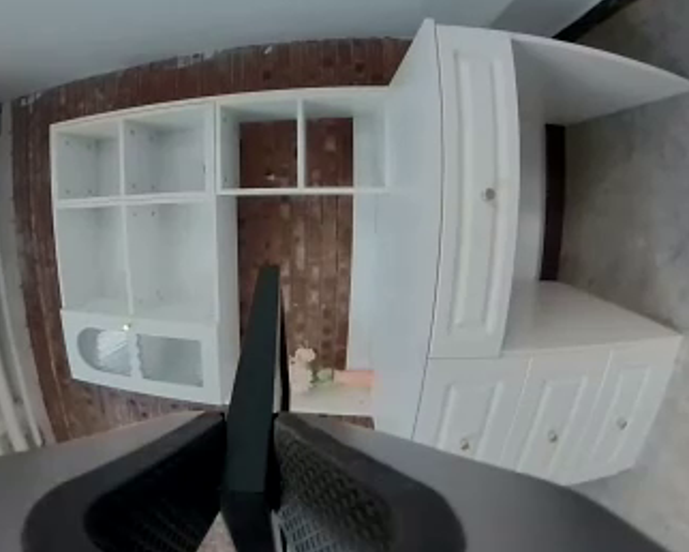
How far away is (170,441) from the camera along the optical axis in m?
0.073

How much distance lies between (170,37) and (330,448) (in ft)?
4.501

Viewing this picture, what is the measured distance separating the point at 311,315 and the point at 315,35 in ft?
3.624

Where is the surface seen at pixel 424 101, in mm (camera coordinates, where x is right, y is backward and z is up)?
(169, -598, 332)

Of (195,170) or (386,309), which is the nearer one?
(386,309)

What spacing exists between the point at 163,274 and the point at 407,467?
130.0cm

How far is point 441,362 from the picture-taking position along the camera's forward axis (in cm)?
63.9

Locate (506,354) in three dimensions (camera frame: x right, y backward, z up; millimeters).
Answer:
(324, -644, -153)

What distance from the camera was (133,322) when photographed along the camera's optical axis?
0.936 metres

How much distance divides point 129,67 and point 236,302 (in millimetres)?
1149

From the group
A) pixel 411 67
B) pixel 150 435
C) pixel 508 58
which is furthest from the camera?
pixel 411 67

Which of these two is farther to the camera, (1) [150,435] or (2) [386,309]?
(2) [386,309]

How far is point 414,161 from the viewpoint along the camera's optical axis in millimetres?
696

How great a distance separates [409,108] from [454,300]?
0.426m

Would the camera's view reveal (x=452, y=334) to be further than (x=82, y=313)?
No

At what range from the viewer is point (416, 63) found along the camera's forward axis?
2.012 feet

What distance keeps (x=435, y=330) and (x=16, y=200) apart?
6.451 ft

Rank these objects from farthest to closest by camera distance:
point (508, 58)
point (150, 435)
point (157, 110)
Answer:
1. point (157, 110)
2. point (508, 58)
3. point (150, 435)

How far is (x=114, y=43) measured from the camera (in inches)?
32.66

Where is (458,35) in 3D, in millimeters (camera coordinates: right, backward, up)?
(230, -511, 421)

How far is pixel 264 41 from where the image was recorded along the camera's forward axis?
1.056 meters

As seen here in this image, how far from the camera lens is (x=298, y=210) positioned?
1223 mm

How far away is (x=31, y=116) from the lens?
101.2 centimetres
